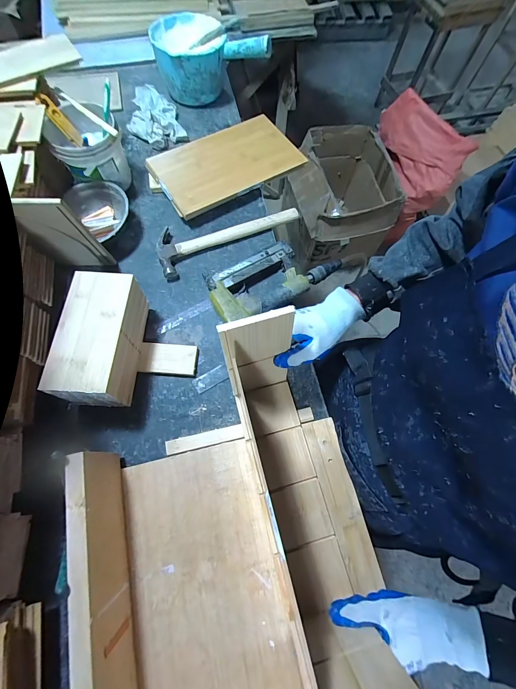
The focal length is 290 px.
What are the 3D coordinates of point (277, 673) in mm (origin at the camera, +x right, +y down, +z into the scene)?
(24, 400, 359)

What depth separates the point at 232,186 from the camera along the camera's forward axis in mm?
599

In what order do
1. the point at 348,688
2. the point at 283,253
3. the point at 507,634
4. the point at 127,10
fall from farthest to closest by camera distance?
the point at 127,10 > the point at 283,253 > the point at 507,634 > the point at 348,688

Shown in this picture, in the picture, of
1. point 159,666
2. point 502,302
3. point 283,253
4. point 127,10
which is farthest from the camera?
point 127,10

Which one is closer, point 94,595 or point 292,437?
point 94,595

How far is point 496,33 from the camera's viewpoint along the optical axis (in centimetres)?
141.9

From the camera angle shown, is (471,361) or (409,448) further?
(409,448)

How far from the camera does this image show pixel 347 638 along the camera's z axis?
31.0 centimetres

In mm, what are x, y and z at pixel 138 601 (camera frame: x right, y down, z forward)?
(-153, 329, 378)

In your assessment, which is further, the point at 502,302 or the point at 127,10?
the point at 127,10

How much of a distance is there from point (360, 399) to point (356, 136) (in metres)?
1.35

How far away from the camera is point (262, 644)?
366 mm

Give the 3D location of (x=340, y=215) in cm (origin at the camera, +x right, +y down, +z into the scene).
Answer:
(33.4, -52.1, 118.9)

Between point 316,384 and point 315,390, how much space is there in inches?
0.45

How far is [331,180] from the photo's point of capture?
1.49 m

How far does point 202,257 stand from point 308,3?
1078 millimetres

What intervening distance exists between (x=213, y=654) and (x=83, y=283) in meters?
0.52

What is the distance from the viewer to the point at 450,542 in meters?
0.27

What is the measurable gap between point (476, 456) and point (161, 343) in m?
0.44

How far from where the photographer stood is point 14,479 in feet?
1.26

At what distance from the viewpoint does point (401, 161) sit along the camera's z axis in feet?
4.28

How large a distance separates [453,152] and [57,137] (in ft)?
4.55

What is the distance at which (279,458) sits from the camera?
439 millimetres
